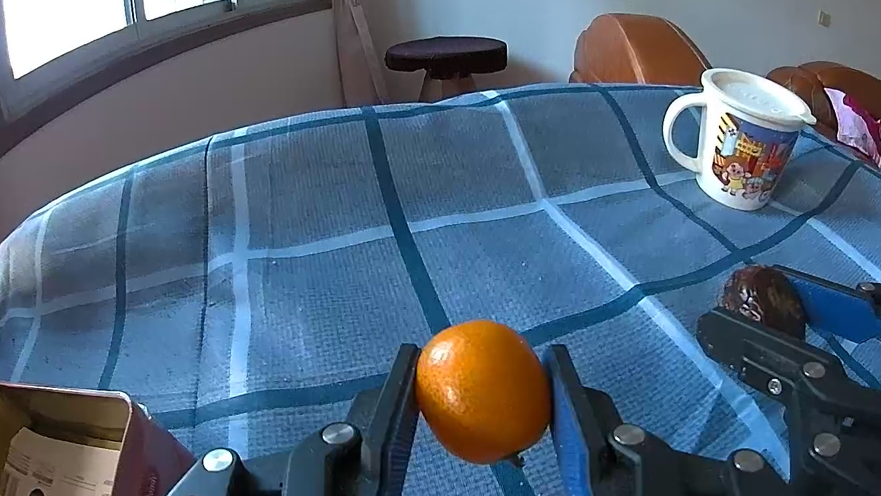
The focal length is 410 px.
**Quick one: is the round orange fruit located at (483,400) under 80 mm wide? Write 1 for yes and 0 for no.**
1

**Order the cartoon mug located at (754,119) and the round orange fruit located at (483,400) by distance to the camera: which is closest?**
Looks like the round orange fruit.

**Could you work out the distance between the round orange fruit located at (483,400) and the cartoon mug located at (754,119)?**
~27.7 cm

